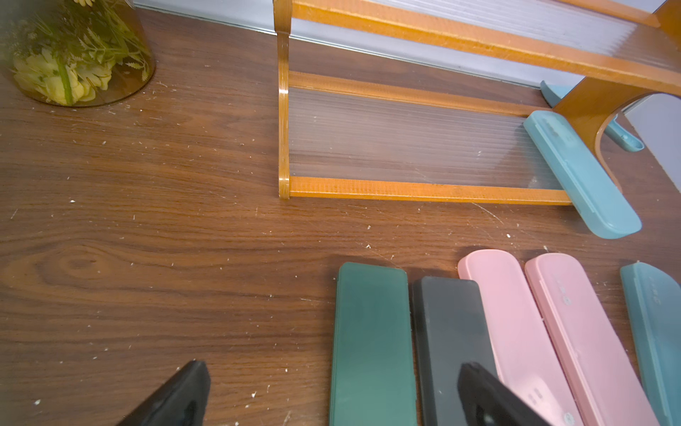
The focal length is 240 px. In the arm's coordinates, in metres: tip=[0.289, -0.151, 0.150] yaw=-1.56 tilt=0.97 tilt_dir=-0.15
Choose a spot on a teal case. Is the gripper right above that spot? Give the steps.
Teal case: at (372, 376)
Spot straight below the gripper: (305, 366)
Offset right in the image ≈ 0.054 m
Offset up in the image ≈ -0.008 m
Image right, in the arm's axes = (cos(yaw), sin(yaw)) = (cos(-1.56), sin(-1.56)) = (0.011, -1.000)
Image up, in the arm's axes = (-sin(yaw), cos(yaw)) = (1.000, 0.011)
Move = offset right · image right + offset up · image up = 0.054 · (0.011, -1.000) + (-0.008) · (1.000, 0.011) = (-0.007, -0.054) m
Goal = tip + move = (0.289, -0.151) + (-0.007, -0.054) = (0.282, -0.205) m
Distance to move = √((-0.007)² + (-0.054)²) = 0.054 m
Lined up (within 0.02 m)? 0.054 ≥ 0.02, so no
